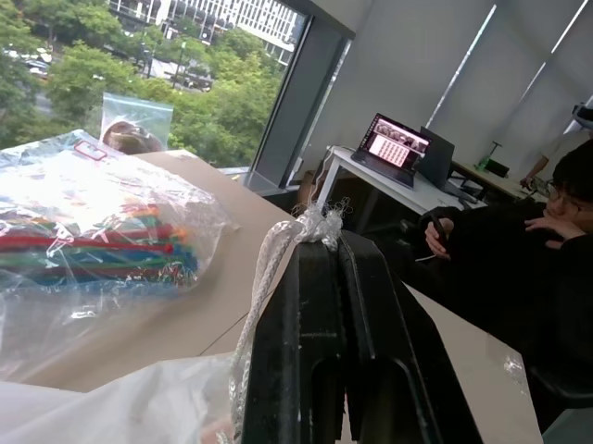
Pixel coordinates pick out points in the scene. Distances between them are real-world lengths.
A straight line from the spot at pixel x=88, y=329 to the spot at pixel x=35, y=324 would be 1.6 inches long.
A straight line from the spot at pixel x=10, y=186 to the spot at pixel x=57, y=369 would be 8.2 inches long.
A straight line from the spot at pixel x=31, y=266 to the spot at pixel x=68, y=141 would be 10.6 inches long.
